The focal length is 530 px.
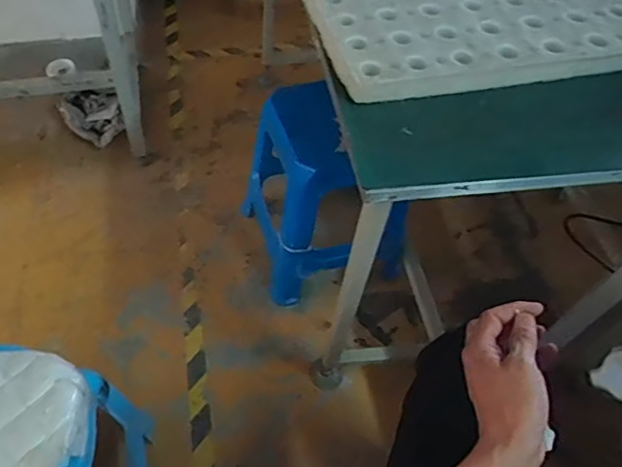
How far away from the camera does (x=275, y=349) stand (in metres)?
1.339

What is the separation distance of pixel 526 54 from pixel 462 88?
10.8 centimetres

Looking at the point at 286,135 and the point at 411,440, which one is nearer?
the point at 411,440

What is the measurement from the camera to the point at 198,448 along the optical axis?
1.156 m

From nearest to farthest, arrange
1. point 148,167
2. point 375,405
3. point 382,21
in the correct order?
point 382,21
point 375,405
point 148,167

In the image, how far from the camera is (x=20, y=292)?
4.543 ft

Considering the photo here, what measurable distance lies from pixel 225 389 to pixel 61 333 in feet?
1.389

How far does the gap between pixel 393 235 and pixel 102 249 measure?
81.7 cm

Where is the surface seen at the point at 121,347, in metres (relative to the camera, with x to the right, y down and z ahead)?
(-0.461, 0.276, 1.250)

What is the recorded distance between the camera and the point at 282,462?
3.846 ft

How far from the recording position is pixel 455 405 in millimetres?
698

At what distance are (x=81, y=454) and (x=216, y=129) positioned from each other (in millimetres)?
1133

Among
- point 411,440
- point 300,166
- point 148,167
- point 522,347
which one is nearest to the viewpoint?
point 522,347

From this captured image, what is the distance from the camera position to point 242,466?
3.788 feet

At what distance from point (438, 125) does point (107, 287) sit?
37.69 inches

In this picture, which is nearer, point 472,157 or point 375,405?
point 472,157

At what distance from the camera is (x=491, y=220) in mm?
1579

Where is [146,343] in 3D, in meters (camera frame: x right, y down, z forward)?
(-0.406, 0.269, 1.272)

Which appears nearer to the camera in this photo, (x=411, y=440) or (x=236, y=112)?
(x=411, y=440)

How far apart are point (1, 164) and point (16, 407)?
116.0 centimetres

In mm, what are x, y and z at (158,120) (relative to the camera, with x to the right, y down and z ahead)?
(-483, -355, 1618)

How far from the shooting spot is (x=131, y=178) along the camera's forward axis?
5.116ft

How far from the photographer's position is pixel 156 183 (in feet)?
5.132
